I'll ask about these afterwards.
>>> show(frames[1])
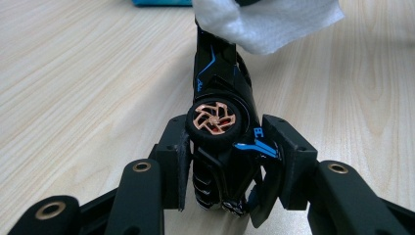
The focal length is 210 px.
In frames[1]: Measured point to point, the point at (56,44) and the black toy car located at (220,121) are 246 mm apart.
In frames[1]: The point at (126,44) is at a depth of 230 mm.
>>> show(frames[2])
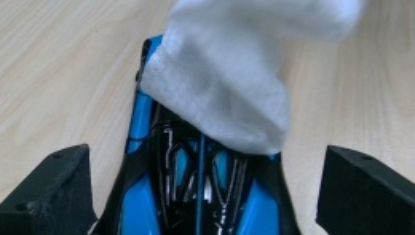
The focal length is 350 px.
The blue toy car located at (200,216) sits 97 mm from the camera.
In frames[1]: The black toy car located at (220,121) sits 78 mm from the camera.
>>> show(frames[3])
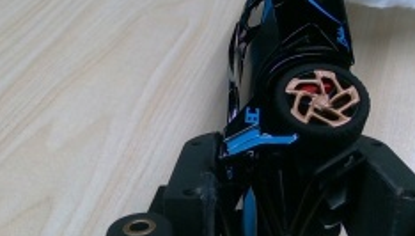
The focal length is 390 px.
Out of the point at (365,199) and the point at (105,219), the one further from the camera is the point at (105,219).
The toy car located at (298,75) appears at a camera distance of 82 mm.
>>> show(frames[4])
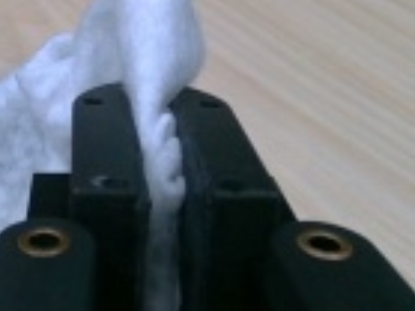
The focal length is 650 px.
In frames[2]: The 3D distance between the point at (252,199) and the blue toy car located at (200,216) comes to 16 mm.
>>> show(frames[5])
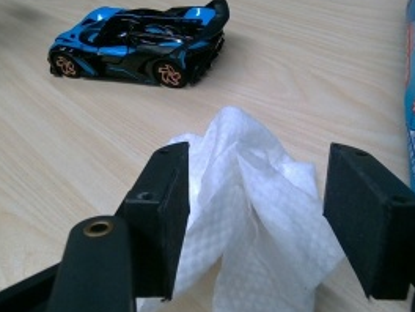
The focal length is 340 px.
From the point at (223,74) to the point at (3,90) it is 176 mm.
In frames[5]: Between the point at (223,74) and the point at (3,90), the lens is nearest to the point at (223,74).
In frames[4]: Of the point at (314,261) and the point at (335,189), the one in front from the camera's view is the point at (314,261).
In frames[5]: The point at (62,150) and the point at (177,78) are 85 mm apart.
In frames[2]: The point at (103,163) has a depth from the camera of 158 mm.
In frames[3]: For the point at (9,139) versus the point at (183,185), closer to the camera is the point at (183,185).
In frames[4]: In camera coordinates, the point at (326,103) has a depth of 232 mm.
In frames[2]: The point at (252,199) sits 102 mm from the camera.
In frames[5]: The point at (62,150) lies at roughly 214 mm from the camera.
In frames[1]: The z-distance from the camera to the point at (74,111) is 173 mm.
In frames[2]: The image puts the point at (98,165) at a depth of 158 mm.
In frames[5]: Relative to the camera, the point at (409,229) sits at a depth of 66 mm.
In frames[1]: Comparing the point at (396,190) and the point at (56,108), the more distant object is the point at (56,108).
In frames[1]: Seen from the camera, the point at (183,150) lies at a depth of 76 mm.
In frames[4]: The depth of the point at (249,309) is 80 mm.
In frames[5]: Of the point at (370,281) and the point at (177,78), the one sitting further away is the point at (177,78).
